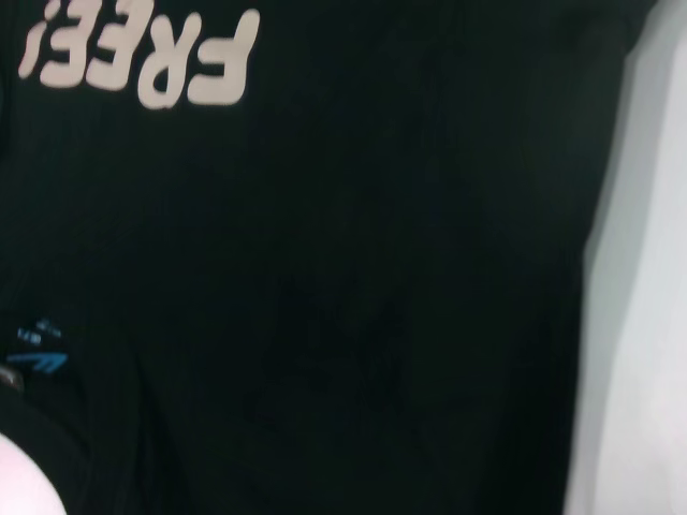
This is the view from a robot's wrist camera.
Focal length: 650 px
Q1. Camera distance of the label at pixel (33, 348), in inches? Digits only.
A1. 13.2

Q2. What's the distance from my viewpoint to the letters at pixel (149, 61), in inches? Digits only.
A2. 13.6

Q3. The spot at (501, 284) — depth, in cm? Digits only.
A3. 23.3

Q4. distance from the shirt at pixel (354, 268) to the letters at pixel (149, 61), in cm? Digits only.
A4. 17.3

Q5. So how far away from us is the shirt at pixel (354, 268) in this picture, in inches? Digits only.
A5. 10.3

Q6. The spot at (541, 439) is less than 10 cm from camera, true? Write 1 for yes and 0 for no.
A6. 0

